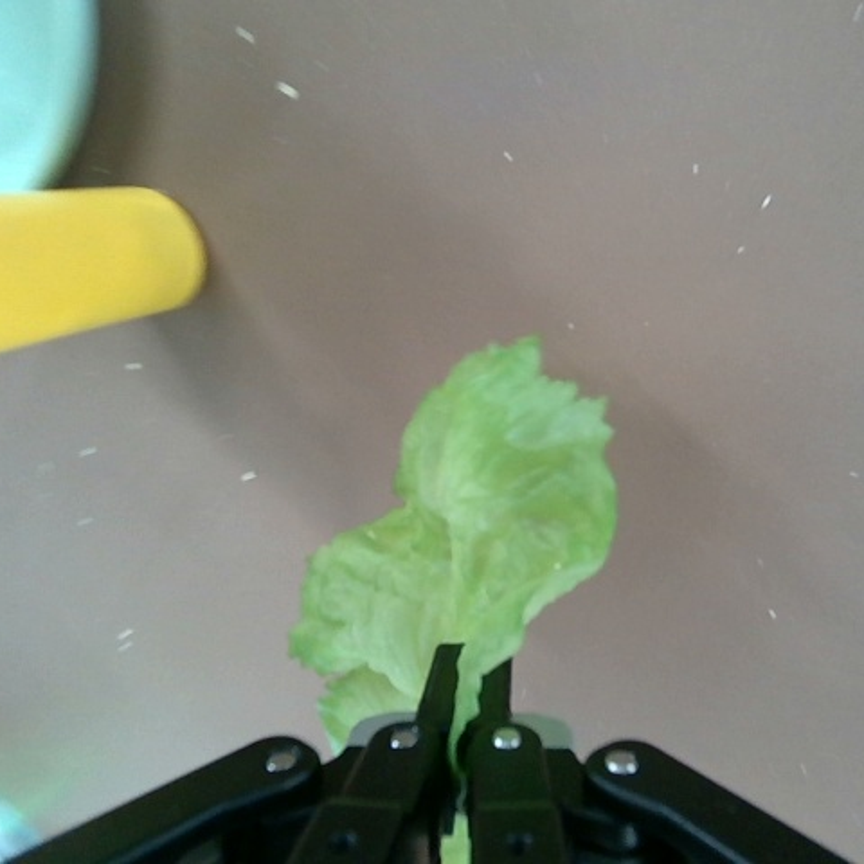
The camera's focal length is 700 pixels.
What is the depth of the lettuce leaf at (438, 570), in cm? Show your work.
True size ≈ 11.3 cm
Edge pixels: (320, 715), (583, 396)
Size in pixels = √((583 − 320)² + (715 − 396)²) = 413 px
Depth = focal length × true size ÷ size in pixels = 700 × 11.3 ÷ 413 = 19.2 cm
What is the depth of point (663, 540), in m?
0.26
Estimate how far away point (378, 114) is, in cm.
23.4
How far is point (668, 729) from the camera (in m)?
0.29
